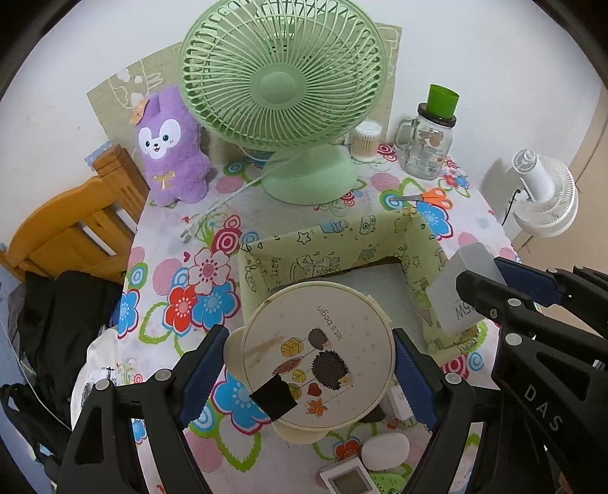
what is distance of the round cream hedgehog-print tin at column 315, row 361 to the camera 3.9 inches
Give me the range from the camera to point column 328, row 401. 3.7 inches
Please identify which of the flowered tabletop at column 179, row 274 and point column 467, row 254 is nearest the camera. point column 467, row 254
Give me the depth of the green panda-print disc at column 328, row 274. not in the image
